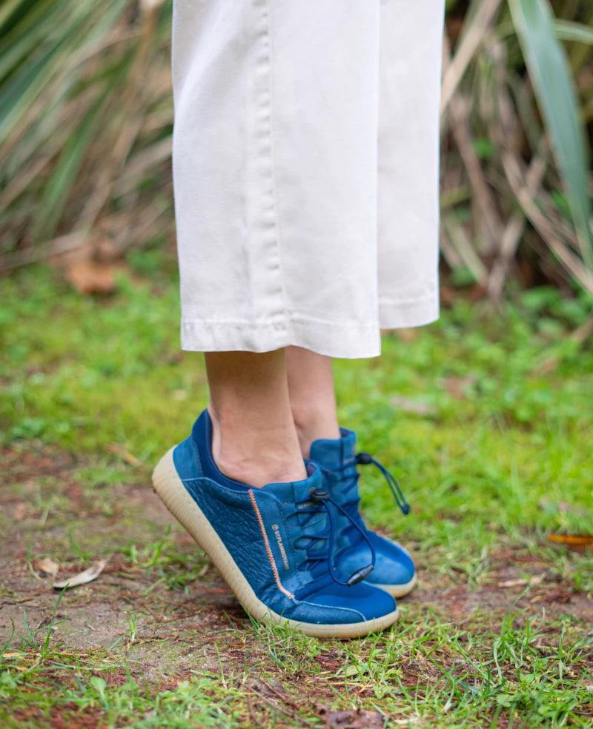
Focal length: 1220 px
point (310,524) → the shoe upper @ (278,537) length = 3.3 cm
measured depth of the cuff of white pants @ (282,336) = 98.3 cm
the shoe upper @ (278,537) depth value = 104.4 cm
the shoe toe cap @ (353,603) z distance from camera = 104.8 cm
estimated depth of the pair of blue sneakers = 104.7 cm
